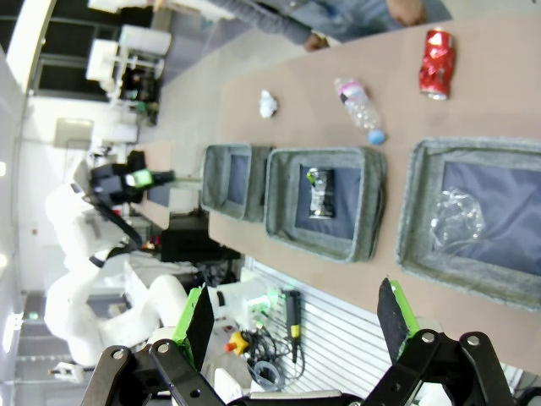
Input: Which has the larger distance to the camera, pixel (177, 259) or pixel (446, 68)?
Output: Pixel (177, 259)
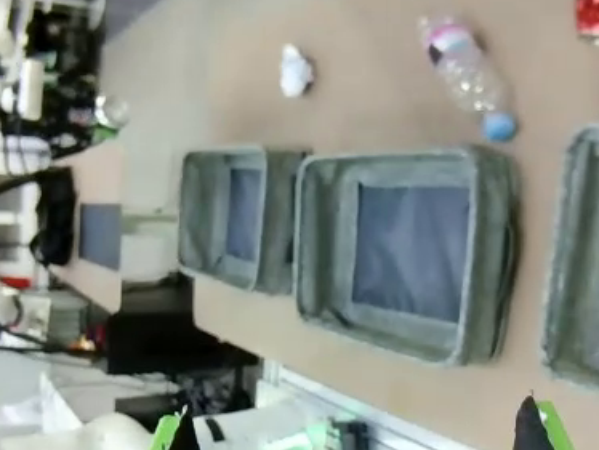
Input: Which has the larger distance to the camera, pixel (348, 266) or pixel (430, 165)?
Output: Pixel (348, 266)
